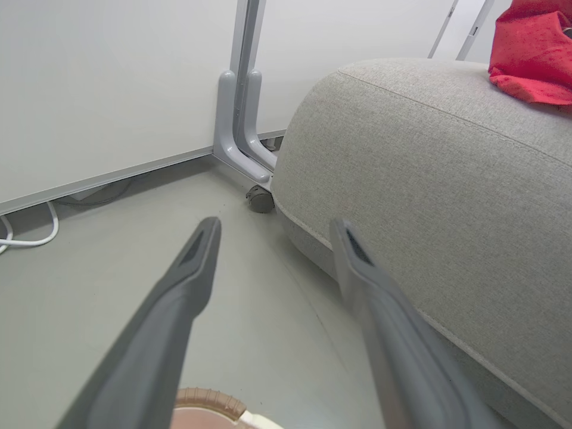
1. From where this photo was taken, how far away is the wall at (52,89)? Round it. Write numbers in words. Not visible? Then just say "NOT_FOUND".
Thirty-seven centimetres
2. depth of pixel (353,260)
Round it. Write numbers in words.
Eight centimetres
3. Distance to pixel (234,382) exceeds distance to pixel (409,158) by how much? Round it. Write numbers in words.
Seven centimetres
